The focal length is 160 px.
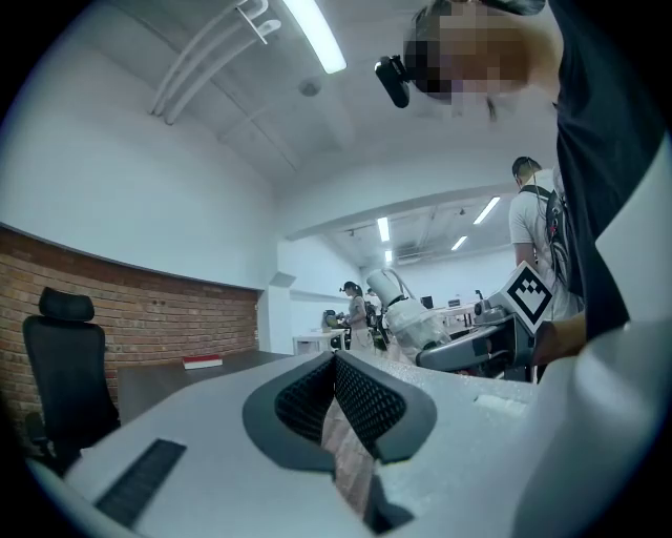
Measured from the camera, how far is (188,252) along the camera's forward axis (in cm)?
106.1

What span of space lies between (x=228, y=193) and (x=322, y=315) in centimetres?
290.4

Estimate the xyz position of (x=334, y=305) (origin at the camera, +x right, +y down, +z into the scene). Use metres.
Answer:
(-0.032, 0.951, 4.216)

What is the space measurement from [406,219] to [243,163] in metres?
3.565

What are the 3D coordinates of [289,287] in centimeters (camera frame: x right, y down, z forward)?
(-67.5, 25.2, 224.7)

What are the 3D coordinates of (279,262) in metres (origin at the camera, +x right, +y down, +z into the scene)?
(-0.695, -0.100, 1.908)

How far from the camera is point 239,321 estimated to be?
157.9cm

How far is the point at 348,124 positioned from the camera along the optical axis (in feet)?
5.425

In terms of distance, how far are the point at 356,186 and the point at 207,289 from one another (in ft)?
6.561

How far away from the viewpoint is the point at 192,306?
44.21 inches

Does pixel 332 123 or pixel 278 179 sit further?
pixel 278 179

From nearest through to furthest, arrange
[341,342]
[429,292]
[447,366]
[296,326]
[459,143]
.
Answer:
[447,366]
[459,143]
[296,326]
[341,342]
[429,292]

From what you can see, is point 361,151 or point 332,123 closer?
point 332,123

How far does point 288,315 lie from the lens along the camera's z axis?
2.096 metres

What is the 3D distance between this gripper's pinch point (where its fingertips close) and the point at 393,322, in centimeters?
11.7

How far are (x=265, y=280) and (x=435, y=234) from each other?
488.0 centimetres

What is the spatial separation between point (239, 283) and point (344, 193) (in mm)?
1597

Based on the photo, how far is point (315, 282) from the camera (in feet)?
10.234

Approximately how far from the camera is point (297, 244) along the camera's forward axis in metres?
2.784

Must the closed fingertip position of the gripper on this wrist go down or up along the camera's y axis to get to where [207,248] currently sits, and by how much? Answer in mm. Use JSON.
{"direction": "up", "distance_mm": 256}

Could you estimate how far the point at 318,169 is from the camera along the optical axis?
207.4 cm

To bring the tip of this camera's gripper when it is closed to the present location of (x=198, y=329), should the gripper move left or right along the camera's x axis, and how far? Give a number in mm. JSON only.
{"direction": "left", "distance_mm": 1253}

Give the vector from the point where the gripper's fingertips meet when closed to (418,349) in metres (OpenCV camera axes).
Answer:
(0.095, 0.045, 0.062)

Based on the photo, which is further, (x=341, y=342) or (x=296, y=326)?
(x=341, y=342)

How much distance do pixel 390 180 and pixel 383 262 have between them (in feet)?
14.479

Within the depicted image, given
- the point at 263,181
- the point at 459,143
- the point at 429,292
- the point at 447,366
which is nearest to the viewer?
the point at 447,366

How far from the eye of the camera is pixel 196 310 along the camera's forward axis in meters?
1.153
